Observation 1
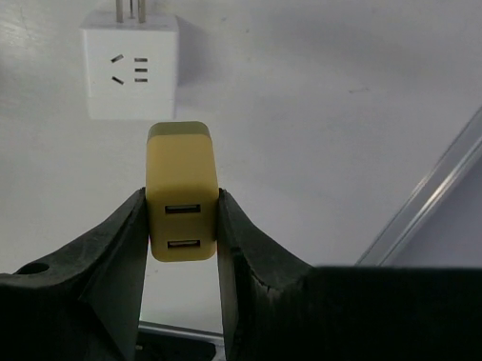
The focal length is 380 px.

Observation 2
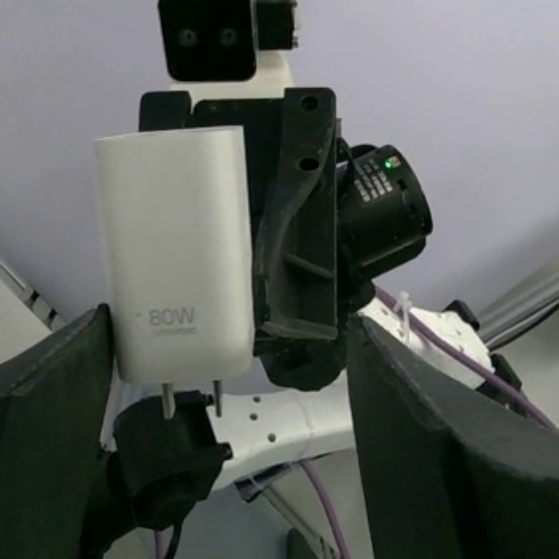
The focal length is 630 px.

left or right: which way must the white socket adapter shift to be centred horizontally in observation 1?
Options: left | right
right
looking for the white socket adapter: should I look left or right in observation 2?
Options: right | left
left
